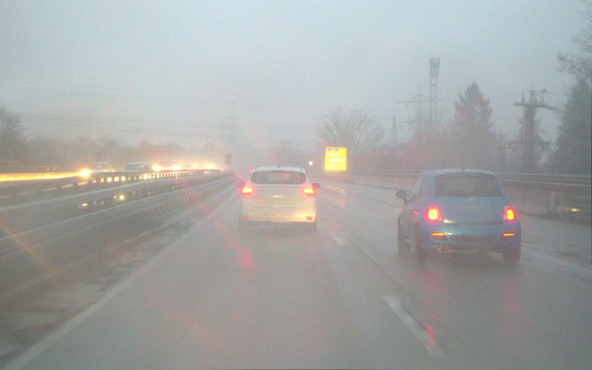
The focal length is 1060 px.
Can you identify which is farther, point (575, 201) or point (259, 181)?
point (259, 181)

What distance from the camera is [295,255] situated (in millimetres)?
21911

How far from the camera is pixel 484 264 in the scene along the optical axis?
1528 centimetres

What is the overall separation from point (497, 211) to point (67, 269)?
6146 mm

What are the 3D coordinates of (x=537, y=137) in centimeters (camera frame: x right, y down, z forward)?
(354, -63, 1533)

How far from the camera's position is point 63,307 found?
1168 cm

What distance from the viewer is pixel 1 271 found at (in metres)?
12.5

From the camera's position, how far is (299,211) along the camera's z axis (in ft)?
72.4

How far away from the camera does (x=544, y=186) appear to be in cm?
1535

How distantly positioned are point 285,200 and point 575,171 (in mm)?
8026

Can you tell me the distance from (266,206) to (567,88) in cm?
829

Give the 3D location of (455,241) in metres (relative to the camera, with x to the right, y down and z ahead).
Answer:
(2.33, 0.86, 15.26)

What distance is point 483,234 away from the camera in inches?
604

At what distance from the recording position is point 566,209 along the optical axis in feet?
50.1

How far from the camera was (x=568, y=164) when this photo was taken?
50.2 ft

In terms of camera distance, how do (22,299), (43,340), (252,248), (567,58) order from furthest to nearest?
(252,248) > (567,58) > (22,299) > (43,340)

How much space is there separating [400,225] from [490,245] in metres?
1.33

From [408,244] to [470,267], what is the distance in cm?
95

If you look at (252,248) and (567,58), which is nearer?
(567,58)

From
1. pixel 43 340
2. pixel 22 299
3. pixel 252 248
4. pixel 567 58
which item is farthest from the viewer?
pixel 252 248

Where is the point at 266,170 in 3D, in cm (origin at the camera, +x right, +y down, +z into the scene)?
(-58, -22, 2235)

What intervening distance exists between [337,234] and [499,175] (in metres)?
6.96
